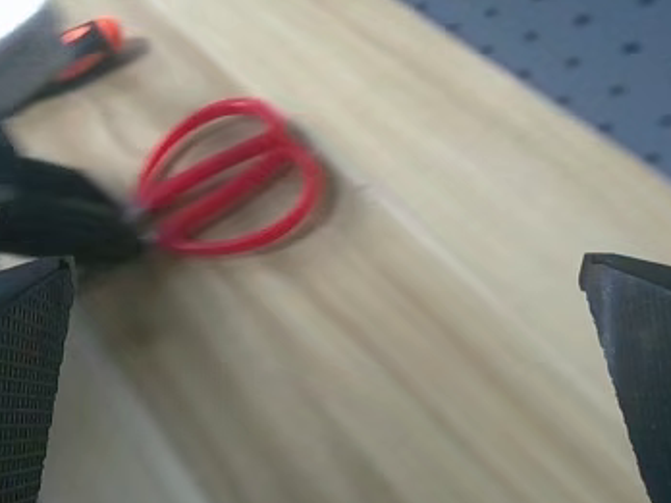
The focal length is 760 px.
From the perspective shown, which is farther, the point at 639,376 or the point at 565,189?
the point at 565,189

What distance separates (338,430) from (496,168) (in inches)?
5.57

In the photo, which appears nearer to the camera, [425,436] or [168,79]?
[425,436]

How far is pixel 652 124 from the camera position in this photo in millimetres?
329

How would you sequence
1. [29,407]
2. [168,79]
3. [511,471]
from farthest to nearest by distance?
[168,79], [511,471], [29,407]

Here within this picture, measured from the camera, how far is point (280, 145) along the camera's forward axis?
36.6cm

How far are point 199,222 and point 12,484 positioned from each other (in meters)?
0.28

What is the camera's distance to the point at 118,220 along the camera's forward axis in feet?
1.09

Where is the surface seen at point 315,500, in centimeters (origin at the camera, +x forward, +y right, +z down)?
(28.6, -0.8, 9.1)

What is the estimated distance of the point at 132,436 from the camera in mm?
302

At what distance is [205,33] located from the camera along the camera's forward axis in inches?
16.71

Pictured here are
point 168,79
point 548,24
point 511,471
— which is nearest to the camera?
point 511,471

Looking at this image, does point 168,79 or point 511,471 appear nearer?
point 511,471

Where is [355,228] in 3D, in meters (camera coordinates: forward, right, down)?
(0.345, 0.008, -0.011)

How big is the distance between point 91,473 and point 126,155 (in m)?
0.16

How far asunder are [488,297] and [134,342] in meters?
0.15

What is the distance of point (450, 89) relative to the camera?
0.38 metres

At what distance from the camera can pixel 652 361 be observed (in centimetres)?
9.3

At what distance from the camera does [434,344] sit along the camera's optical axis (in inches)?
12.36

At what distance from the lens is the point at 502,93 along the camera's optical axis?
378mm

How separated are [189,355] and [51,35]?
0.14 m

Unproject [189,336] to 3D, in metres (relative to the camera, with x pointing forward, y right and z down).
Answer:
(0.324, -0.063, 0.036)

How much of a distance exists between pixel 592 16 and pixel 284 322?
179 mm
